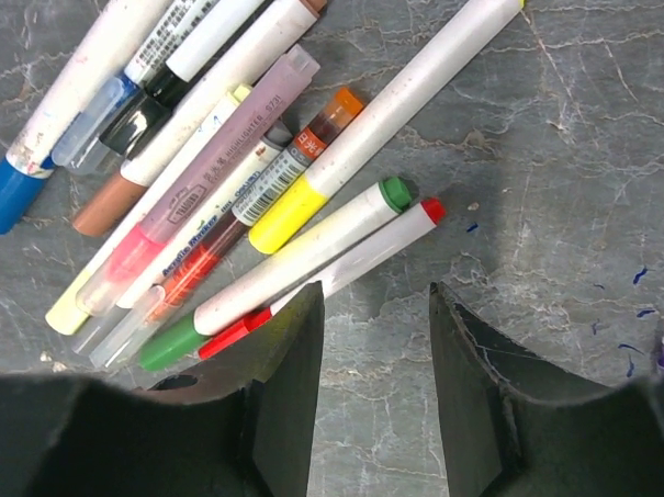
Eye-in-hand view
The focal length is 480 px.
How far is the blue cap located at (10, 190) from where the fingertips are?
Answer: 140 mm.
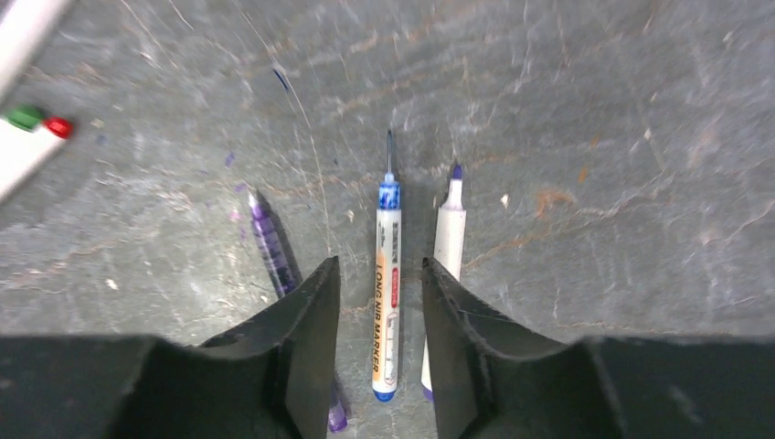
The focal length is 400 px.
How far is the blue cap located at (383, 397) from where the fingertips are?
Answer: 78 mm.
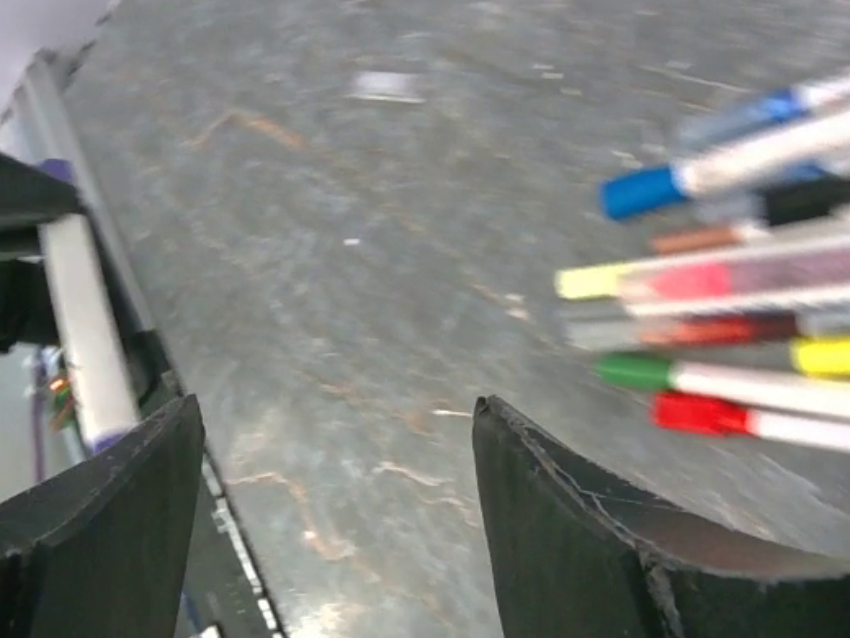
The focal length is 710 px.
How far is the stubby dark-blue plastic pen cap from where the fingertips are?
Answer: 190 mm.
